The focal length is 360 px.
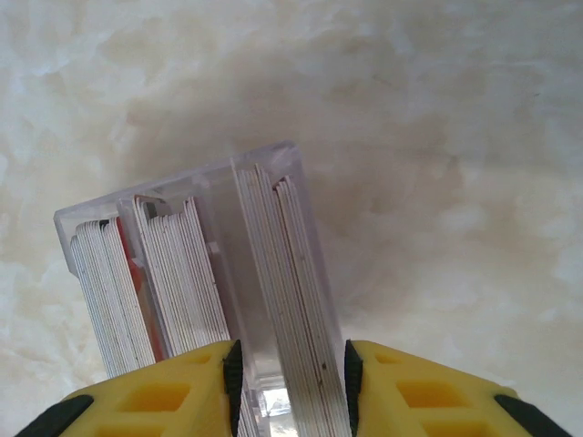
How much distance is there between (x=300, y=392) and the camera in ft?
0.333

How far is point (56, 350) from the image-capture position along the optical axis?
19.8 cm

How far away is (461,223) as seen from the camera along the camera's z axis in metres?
0.151

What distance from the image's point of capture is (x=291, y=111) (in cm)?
15.9

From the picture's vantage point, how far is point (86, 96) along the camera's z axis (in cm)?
17.6

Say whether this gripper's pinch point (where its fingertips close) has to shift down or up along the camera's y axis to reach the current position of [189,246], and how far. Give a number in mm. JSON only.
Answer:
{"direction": "up", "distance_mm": 28}

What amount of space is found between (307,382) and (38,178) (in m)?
0.176

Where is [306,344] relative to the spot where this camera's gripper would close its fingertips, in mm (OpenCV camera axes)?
(4, -1, 8)

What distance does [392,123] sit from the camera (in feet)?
0.498

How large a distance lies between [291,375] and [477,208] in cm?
10.4

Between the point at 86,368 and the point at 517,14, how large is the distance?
265mm

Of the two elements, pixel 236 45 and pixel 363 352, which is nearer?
pixel 363 352

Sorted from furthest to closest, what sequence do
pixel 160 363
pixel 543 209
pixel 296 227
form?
1. pixel 543 209
2. pixel 296 227
3. pixel 160 363

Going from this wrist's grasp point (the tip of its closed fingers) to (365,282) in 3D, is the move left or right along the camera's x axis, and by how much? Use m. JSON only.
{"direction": "right", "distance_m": 0.033}

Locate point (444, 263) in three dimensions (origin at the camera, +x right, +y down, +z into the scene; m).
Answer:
(0.066, 0.018, 0.155)

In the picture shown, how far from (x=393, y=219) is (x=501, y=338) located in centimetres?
7.0

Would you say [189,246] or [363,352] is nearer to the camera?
[363,352]

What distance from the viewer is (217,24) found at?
16.0 cm

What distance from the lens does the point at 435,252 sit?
6.10 inches

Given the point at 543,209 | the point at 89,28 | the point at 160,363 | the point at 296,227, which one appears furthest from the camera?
the point at 89,28

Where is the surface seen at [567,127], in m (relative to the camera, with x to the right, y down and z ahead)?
(0.109, -0.037, 0.140)

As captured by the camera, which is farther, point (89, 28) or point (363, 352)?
point (89, 28)

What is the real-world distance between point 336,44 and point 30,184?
0.561ft

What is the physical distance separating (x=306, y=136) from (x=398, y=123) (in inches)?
1.56

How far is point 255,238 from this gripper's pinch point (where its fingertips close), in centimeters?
3.4

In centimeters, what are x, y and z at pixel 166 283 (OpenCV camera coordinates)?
(-3.8, 1.8, 10.7)

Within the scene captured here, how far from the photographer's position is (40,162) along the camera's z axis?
7.28 inches
